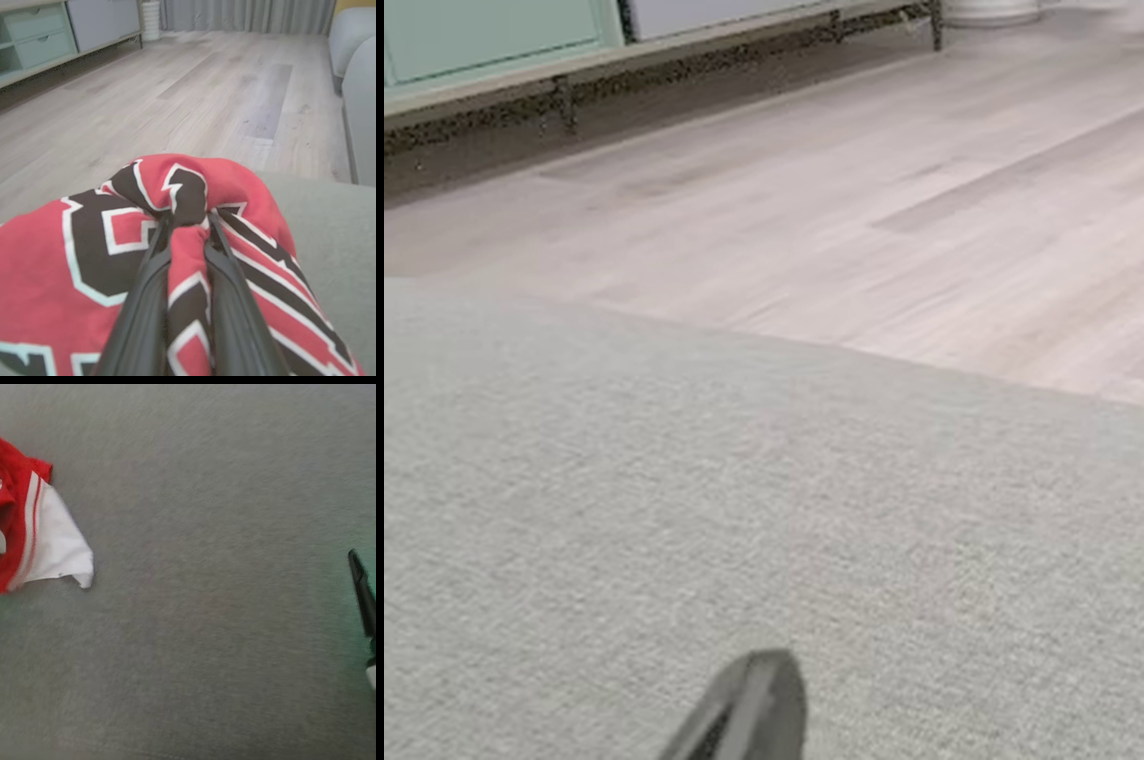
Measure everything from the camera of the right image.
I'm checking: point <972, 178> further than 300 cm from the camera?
No
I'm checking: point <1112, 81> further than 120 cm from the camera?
Yes
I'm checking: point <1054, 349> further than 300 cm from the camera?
No
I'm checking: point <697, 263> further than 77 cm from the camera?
Yes
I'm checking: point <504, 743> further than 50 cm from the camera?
No
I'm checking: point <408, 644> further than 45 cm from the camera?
No
